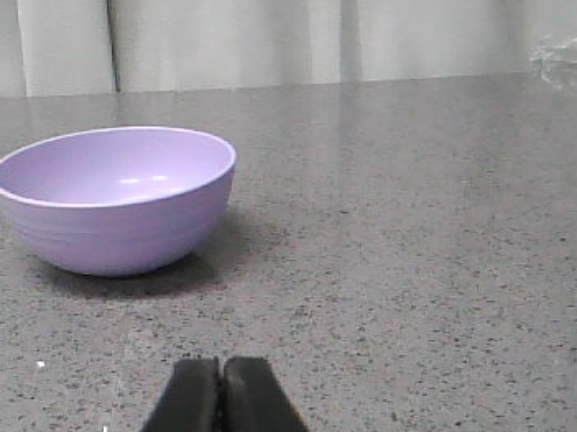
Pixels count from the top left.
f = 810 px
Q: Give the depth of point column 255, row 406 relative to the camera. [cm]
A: 10.2 centimeters, roughly.
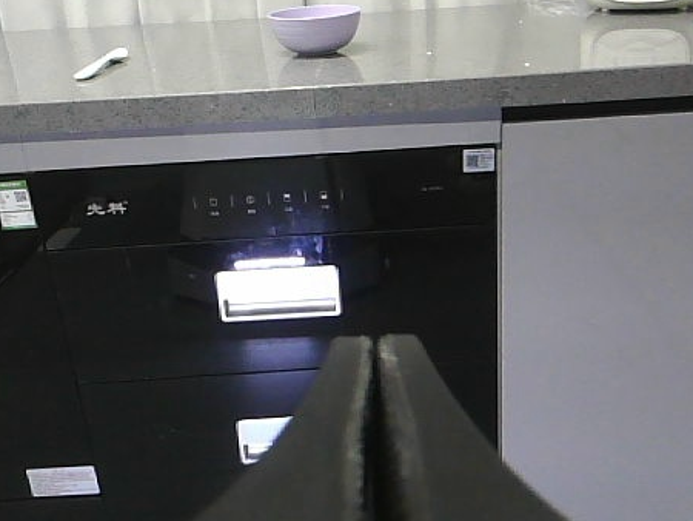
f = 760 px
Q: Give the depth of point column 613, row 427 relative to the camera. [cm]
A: 112.9 centimeters, roughly.
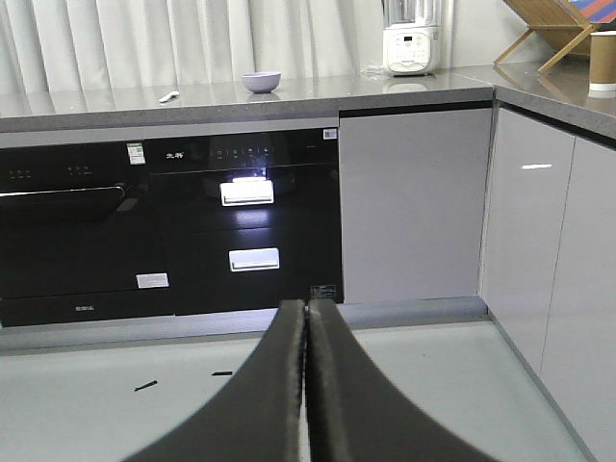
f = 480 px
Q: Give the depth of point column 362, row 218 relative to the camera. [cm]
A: 156.0 centimeters, roughly.
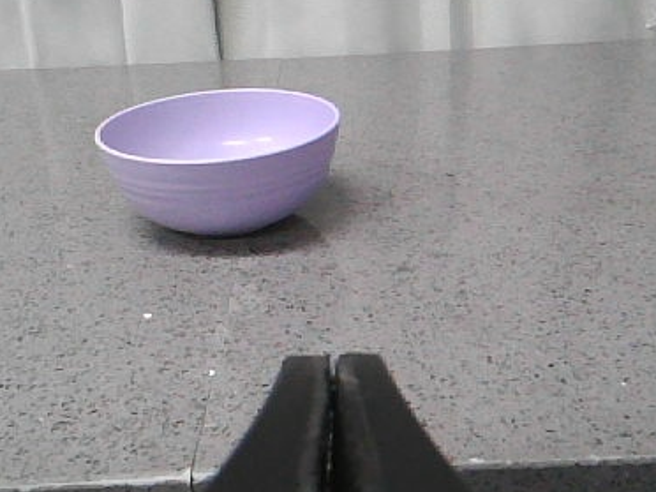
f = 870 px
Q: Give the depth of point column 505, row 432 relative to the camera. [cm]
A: 31.4 centimeters, roughly.
